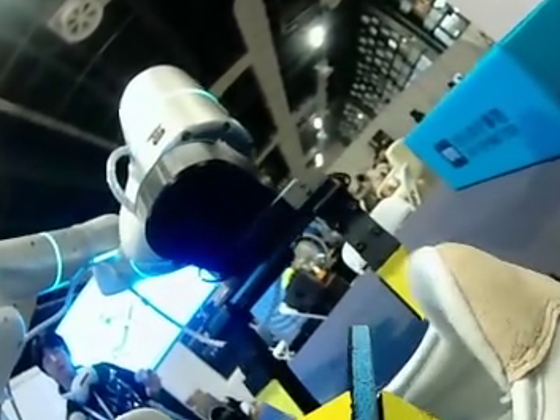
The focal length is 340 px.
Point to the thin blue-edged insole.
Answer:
[362,365]

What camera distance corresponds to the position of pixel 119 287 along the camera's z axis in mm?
633

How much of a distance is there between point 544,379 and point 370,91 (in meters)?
8.081

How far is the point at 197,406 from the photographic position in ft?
9.712

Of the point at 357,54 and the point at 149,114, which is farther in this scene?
the point at 357,54

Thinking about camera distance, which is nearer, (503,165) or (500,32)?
(503,165)

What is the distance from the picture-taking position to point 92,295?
172.2 centimetres

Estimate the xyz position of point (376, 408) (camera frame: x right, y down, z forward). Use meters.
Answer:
(0.028, 0.061, 0.087)

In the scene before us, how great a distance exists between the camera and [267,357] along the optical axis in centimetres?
19.5

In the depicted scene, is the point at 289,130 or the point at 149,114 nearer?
the point at 149,114

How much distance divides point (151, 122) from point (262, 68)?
718.3 centimetres

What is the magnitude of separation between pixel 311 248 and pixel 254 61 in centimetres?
485.8

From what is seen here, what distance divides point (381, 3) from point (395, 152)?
215.53 inches

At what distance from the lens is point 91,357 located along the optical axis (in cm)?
163.1

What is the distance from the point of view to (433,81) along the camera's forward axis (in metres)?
6.172

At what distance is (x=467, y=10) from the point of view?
179.21 inches

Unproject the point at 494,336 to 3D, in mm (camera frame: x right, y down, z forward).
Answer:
(45, 26, 57)

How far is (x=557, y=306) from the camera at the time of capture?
0.182 feet
